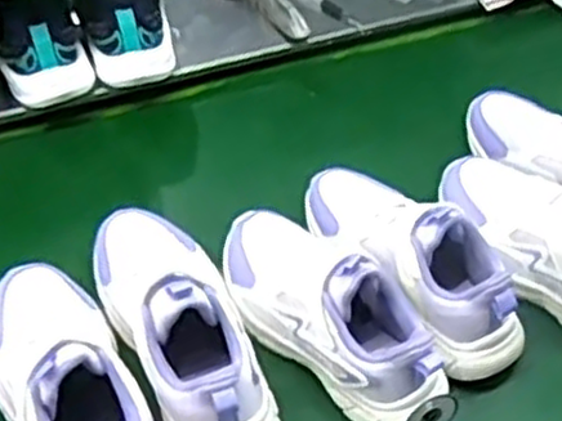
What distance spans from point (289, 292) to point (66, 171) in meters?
0.327

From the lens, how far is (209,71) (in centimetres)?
95.8

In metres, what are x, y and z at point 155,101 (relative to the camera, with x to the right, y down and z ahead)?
(-0.124, -0.109, 0.935)

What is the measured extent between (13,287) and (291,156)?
1.037 feet

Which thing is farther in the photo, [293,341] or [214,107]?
[214,107]

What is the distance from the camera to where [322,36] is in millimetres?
979

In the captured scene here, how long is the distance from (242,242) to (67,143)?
10.43 inches

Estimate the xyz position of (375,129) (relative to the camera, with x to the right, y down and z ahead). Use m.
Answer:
(0.101, -0.087, 0.947)

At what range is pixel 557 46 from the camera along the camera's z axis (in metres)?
0.995

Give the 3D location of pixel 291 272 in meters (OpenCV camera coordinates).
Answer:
(0.010, 0.052, 0.745)

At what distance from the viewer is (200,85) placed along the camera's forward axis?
954 millimetres

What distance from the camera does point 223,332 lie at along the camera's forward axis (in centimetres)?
67.8

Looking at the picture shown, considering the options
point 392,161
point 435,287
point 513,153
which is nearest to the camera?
point 435,287

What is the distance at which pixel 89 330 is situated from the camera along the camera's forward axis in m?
0.730

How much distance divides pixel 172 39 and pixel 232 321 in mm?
361

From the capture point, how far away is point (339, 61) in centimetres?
97.0

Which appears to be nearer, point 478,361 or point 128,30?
point 478,361

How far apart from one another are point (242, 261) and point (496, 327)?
222 millimetres

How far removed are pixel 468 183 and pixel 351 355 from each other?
0.756 ft

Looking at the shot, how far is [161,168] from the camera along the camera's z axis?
929 millimetres

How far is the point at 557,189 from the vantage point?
30.58 inches

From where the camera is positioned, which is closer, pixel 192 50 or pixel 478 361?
pixel 478 361

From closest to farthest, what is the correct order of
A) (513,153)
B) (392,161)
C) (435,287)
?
(435,287)
(513,153)
(392,161)
